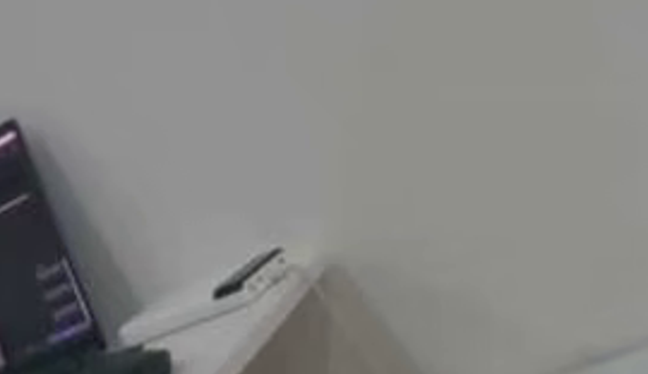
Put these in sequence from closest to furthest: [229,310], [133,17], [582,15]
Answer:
[582,15] < [229,310] < [133,17]

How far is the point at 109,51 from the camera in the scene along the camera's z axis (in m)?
0.799

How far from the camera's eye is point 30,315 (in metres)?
0.862

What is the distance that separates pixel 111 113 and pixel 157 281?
0.175 m

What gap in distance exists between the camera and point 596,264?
690 mm

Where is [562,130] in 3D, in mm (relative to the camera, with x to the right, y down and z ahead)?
(210, -50, 672)

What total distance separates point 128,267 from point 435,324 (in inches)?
12.82

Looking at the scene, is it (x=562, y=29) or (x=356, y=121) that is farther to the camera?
(x=356, y=121)

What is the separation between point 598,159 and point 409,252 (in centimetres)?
19.8

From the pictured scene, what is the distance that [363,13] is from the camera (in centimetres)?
70.7

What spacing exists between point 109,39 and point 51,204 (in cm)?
18.3

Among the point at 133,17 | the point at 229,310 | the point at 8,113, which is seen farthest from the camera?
the point at 8,113

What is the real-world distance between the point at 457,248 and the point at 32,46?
460 millimetres

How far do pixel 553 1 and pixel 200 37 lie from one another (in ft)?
1.071

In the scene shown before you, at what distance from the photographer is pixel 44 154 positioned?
85.3cm

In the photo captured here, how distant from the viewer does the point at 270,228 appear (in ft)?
2.586

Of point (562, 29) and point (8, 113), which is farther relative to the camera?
point (8, 113)

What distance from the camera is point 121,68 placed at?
799mm

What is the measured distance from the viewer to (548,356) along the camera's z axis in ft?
2.379

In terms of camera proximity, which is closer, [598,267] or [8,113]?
[598,267]

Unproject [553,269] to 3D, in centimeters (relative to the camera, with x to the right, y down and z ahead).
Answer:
(21.2, 7.6, 70.4)

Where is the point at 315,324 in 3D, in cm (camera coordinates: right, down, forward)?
(-0.6, 13.8, 79.6)

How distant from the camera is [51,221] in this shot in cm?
84.4
